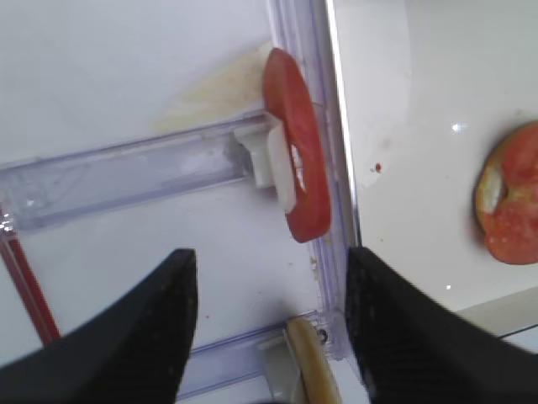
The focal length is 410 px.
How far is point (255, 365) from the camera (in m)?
0.28
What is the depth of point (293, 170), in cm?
18.4
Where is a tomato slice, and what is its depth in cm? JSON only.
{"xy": [287, 96], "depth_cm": 17.6}
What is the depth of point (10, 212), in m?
0.21
